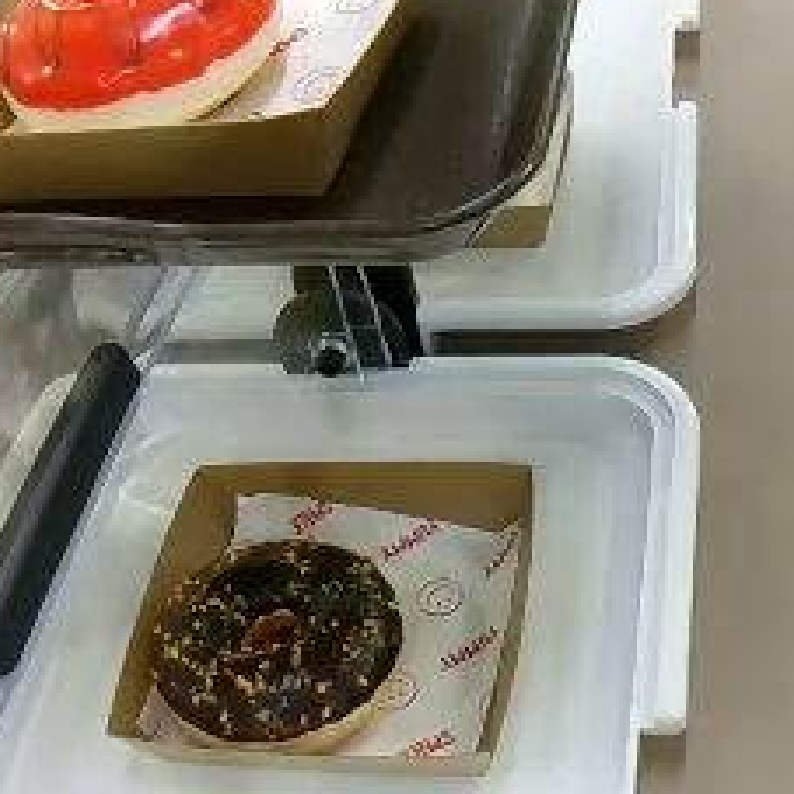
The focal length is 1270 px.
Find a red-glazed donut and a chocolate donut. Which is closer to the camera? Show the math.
Red-glazed donut: pixel (155, 22), depth ≈ 34.0 cm
Chocolate donut: pixel (274, 641), depth ≈ 45.0 cm
Compare the depths: 34.0 < 45.0
Answer: red-glazed donut
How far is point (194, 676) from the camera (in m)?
0.435
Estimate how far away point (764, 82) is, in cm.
72.5
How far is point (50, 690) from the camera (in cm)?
48.1
